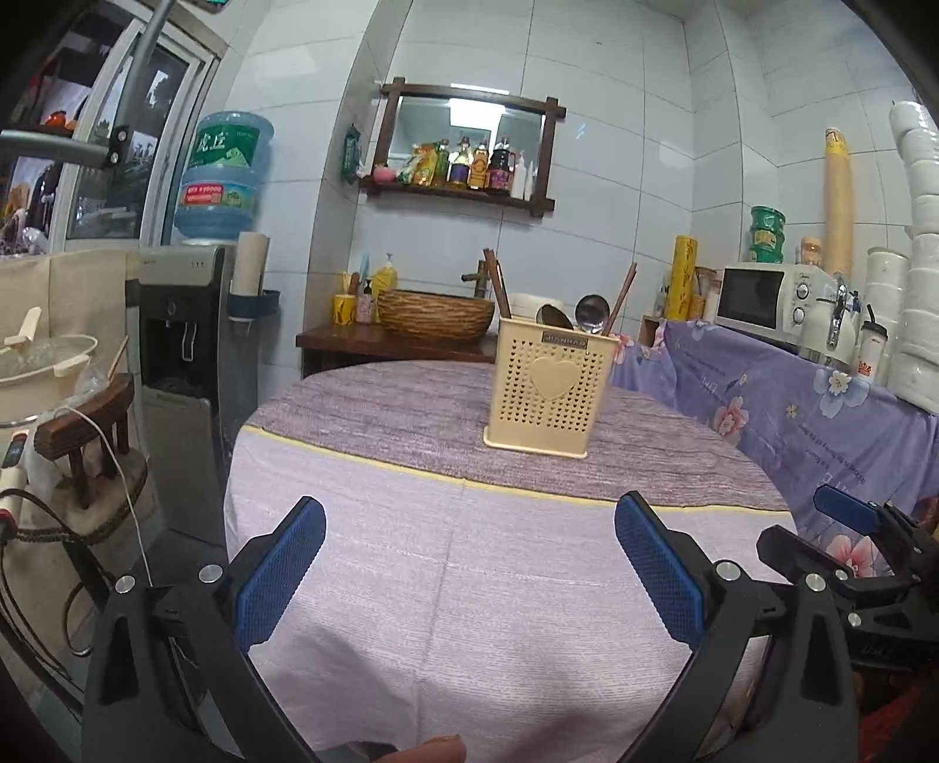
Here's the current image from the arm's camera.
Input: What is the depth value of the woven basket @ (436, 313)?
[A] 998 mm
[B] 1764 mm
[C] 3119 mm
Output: [A] 998 mm
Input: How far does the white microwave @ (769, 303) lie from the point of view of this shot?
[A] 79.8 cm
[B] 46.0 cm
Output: [A] 79.8 cm
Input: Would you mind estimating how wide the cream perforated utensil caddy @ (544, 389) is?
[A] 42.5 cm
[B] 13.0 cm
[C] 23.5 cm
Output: [B] 13.0 cm
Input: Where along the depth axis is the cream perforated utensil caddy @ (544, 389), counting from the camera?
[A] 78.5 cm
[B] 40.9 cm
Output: [B] 40.9 cm
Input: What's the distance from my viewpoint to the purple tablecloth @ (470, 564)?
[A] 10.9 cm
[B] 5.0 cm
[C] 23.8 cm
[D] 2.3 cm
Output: [C] 23.8 cm
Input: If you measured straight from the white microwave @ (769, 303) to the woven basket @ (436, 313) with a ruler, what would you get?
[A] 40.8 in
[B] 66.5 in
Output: [A] 40.8 in
